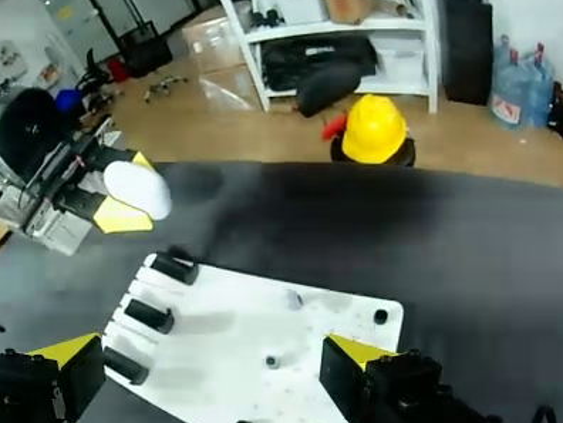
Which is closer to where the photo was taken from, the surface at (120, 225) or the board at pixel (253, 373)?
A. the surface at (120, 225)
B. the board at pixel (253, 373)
A

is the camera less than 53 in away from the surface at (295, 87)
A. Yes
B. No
B

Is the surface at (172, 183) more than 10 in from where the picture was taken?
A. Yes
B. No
A

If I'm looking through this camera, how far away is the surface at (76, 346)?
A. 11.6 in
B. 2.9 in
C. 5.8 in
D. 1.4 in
B

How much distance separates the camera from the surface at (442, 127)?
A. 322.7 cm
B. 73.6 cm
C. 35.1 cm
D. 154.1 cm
D

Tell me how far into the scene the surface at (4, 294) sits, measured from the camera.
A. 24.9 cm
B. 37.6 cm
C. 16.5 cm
B

